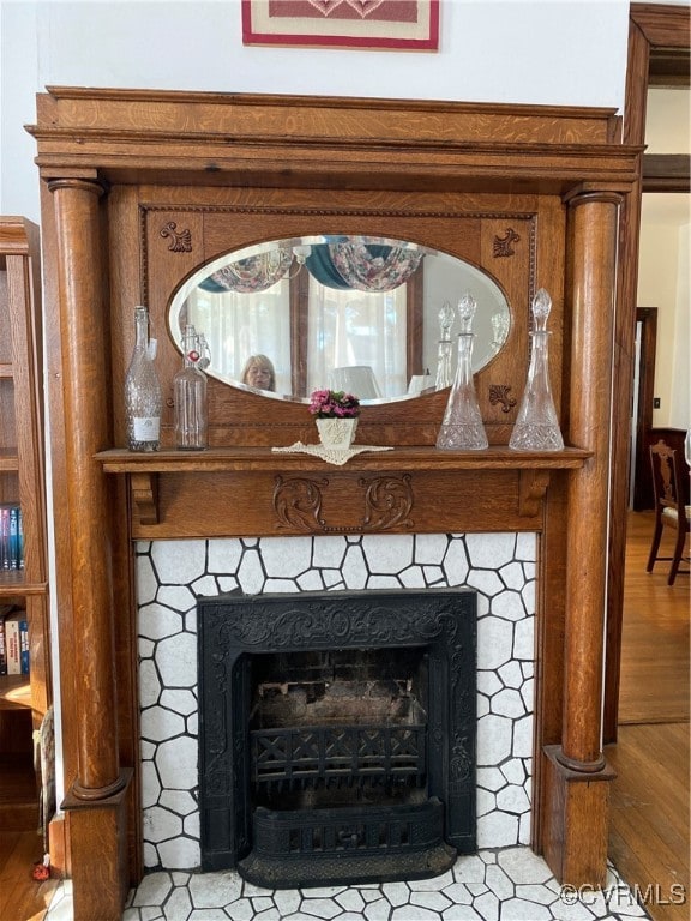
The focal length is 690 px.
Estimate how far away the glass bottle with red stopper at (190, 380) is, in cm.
174.3
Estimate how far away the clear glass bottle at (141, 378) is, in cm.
170.3
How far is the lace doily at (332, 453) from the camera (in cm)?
167.3
